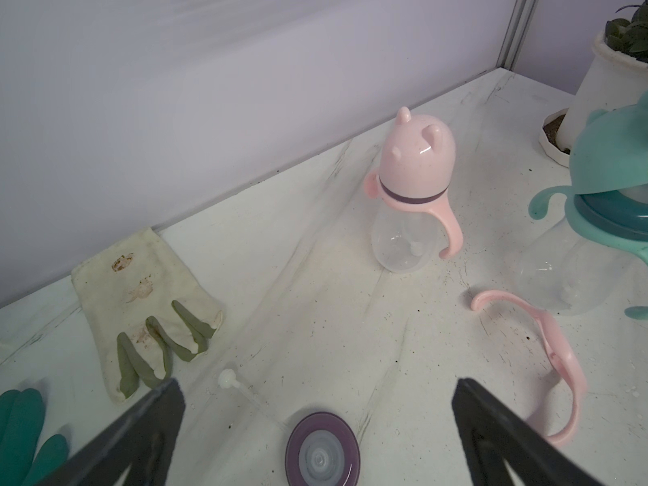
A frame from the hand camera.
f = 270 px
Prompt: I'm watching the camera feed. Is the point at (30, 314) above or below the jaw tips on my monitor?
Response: above

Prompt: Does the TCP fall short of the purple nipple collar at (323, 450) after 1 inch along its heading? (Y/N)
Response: Y

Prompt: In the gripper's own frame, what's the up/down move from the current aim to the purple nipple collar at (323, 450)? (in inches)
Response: 6.8 inches down

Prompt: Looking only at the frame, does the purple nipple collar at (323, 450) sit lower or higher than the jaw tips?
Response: lower

